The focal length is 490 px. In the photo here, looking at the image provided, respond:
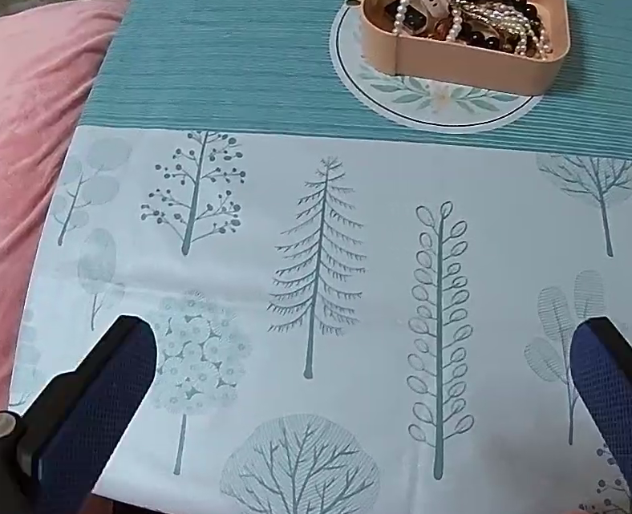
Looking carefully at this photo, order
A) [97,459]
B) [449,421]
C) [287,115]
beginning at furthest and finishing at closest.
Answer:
[287,115], [449,421], [97,459]

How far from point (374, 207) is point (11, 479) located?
0.314 meters

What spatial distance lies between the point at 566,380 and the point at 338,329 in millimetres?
159

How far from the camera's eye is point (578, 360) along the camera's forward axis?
0.105 meters

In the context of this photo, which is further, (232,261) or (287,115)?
(287,115)

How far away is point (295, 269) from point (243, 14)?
10.40 inches

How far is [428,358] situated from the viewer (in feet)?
1.033

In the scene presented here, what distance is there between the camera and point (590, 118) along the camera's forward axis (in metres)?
0.358

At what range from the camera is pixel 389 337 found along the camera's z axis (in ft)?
1.057

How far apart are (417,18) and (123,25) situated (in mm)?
303

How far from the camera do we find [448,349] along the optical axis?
31.5cm

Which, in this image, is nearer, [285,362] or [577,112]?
[285,362]

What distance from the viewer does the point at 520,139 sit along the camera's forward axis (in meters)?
0.359

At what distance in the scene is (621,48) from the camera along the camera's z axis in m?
0.379

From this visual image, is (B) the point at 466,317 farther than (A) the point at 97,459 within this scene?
Yes

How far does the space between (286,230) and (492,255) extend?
0.147 metres

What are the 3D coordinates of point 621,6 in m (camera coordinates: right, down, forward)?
(0.322, -0.255, 0.398)

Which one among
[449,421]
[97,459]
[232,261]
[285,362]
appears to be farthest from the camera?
[232,261]

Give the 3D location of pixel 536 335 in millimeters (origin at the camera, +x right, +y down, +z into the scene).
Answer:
(147, 57, 309)

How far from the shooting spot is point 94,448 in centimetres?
8.7

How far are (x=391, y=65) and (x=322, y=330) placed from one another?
0.219 meters

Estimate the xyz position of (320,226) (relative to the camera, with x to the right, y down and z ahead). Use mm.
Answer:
(3, -22, 353)

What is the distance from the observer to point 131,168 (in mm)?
388
